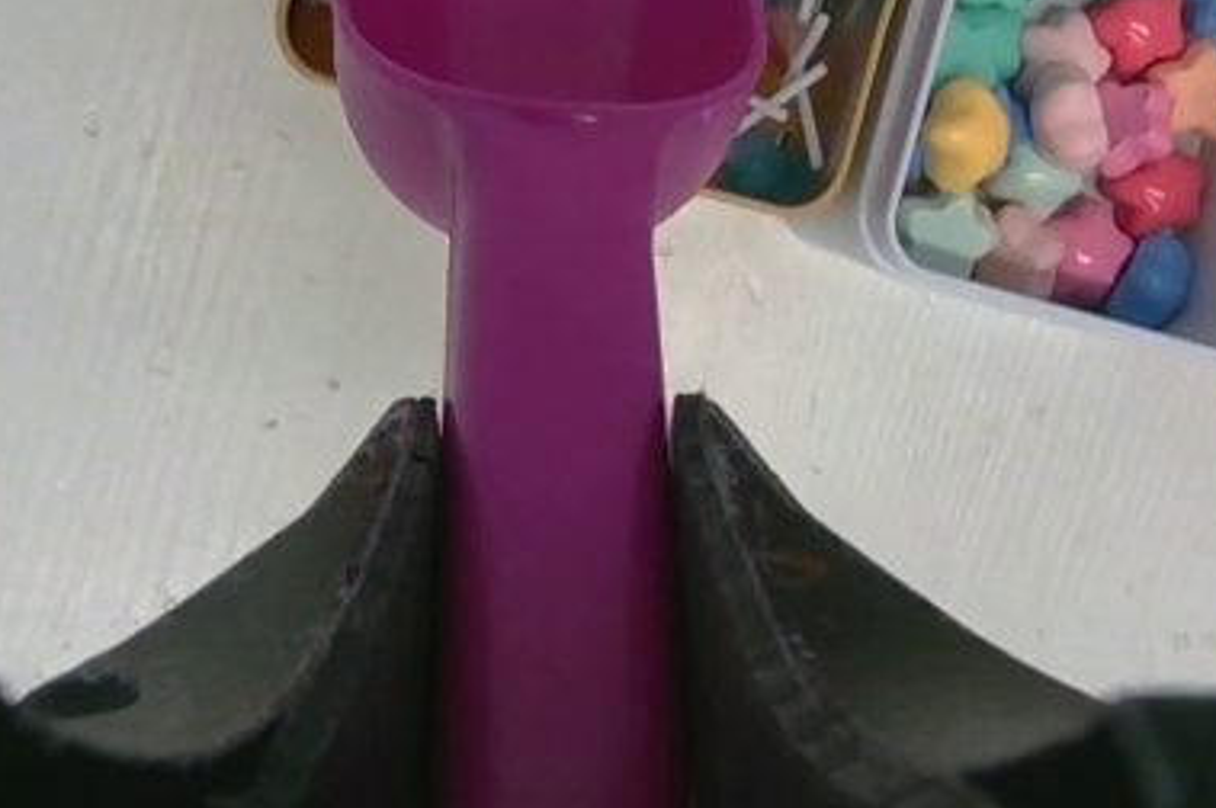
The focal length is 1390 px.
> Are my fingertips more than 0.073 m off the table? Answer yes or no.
yes
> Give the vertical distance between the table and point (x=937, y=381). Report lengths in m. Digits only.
0.000
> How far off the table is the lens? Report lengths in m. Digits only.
0.312
